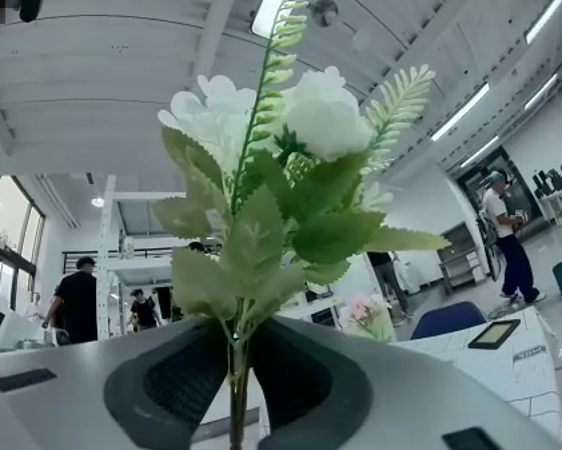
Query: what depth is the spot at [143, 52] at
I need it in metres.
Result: 1.000m
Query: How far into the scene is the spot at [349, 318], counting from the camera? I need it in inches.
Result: 24.3in
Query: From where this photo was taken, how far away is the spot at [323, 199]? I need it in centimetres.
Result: 9.9cm
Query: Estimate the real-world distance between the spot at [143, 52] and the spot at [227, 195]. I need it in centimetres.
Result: 187.2cm
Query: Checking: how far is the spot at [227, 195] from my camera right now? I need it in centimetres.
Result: 9.5cm
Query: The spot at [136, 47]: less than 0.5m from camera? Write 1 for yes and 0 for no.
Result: 0
